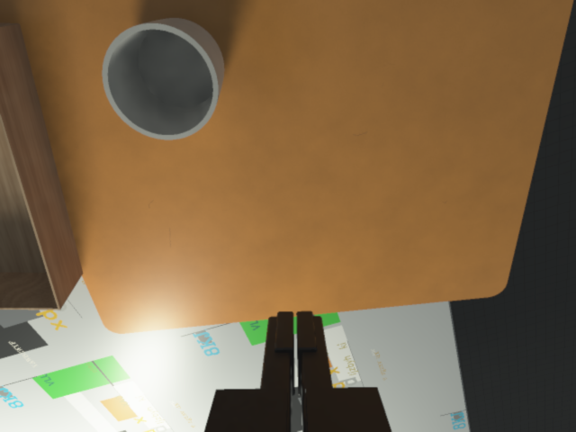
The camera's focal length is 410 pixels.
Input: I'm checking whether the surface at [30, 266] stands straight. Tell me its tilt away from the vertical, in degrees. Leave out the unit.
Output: 90
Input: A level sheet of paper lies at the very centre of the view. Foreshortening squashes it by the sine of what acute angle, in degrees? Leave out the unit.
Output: 60
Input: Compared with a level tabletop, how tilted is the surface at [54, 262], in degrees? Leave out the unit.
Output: 90
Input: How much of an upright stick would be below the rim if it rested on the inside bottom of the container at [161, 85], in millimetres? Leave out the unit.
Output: 57
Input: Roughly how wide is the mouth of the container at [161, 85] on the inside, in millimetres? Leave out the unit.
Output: 59
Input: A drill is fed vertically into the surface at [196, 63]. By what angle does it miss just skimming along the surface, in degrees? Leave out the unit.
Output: 90
